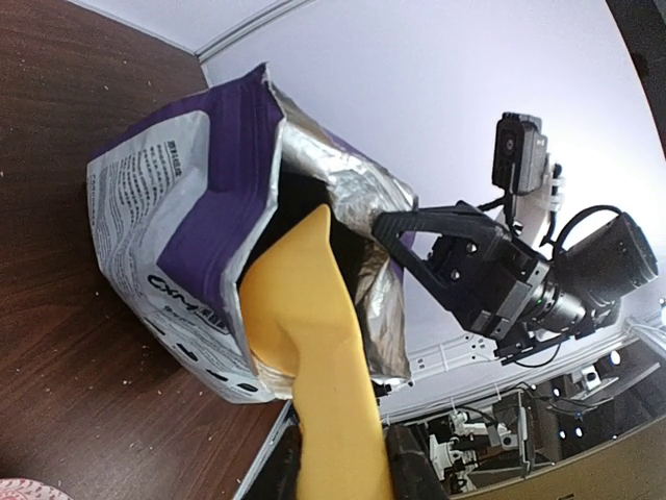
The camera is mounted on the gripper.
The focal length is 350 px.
[request] Order the spot at (x=198, y=158) and the spot at (x=583, y=395) by distance to the camera: which is closest?
[reply] the spot at (x=198, y=158)
[request] The spot at (x=449, y=456) is it farther from camera than the spot at (x=531, y=217)? Return a boolean.
[reply] true
[request] Which of these is closer to the viewer: the spot at (x=211, y=34) or the spot at (x=299, y=328)?
[reply] the spot at (x=299, y=328)
[request] The spot at (x=541, y=38): more than 32 centimetres from the lens or not? Return a boolean.
[reply] true
[request] I'm wondering how far the spot at (x=531, y=217) is from the spot at (x=211, y=34).
[reply] 76.7 centimetres
